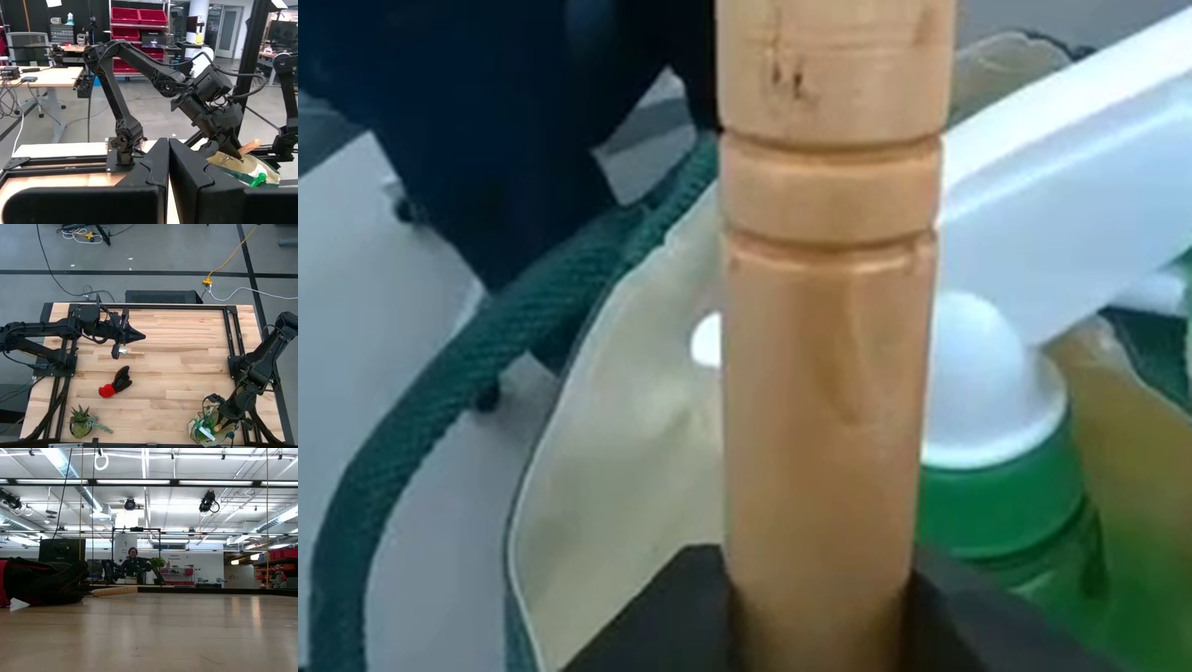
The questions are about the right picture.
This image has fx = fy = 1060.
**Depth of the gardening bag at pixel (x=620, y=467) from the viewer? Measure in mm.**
About 149mm.

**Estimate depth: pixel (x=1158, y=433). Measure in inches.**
About 5.1in.

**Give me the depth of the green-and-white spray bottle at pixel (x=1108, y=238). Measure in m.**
About 0.134m.

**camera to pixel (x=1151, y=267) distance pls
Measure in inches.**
About 5.3in.

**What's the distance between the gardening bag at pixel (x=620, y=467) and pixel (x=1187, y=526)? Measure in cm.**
About 7.4cm.

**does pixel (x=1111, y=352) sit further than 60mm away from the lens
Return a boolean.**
True

